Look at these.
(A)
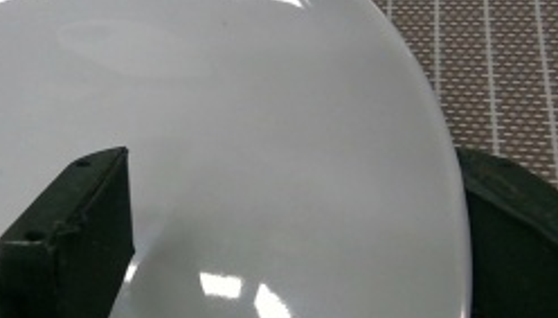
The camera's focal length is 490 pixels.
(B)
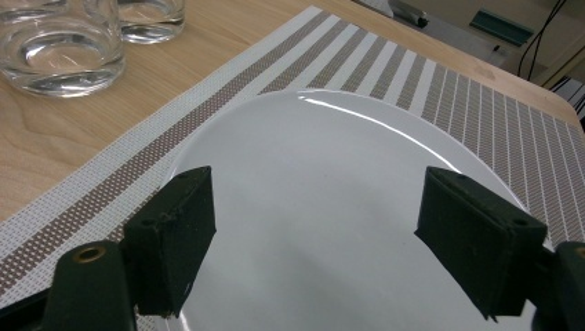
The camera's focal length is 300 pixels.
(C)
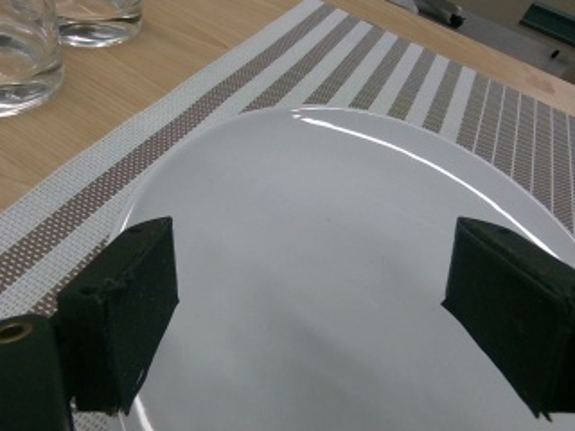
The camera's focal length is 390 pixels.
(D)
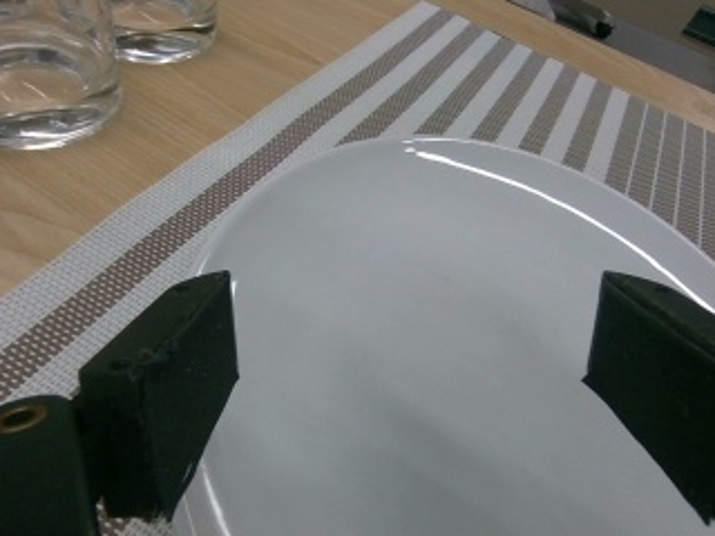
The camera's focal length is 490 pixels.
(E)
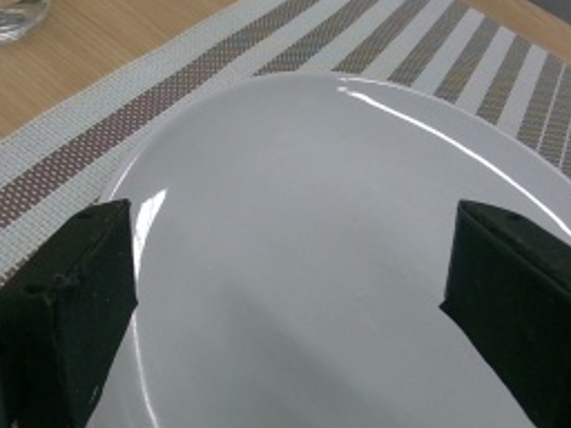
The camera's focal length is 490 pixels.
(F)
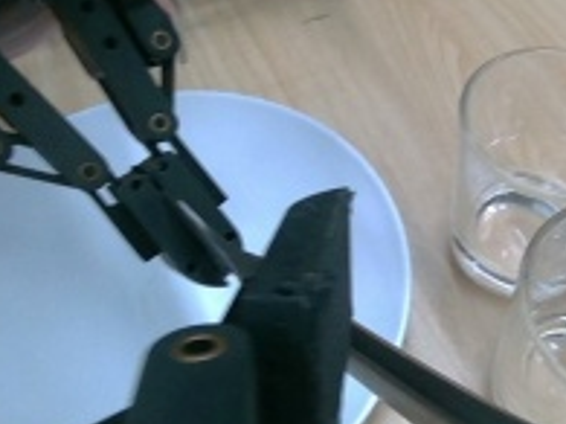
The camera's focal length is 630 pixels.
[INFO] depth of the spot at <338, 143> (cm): 29.2
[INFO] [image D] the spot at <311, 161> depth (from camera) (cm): 17.2
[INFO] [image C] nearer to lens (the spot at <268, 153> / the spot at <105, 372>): spot at <105, 372>
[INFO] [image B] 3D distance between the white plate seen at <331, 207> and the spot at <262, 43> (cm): 16.5
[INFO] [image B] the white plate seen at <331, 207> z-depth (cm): 16.1
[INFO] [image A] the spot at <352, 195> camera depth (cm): 10.5
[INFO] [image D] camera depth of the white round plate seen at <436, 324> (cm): 15.8
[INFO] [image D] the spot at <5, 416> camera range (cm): 6.2
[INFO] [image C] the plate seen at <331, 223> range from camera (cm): 17.0
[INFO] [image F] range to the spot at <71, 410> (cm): 25.4
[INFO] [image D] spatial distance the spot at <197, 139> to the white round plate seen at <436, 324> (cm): 12.1
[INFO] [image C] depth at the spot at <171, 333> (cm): 12.3
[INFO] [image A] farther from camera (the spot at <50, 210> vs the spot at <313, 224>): spot at <313, 224>
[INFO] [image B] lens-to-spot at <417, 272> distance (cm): 14.9
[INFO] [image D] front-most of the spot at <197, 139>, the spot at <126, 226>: spot at <126, 226>
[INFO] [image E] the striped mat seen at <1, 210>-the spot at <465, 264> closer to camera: spot at <465, 264>
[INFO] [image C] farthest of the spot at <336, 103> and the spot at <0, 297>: spot at <336, 103>
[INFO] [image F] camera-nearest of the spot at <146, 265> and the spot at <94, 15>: spot at <94, 15>
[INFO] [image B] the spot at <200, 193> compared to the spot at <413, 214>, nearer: spot at <200, 193>
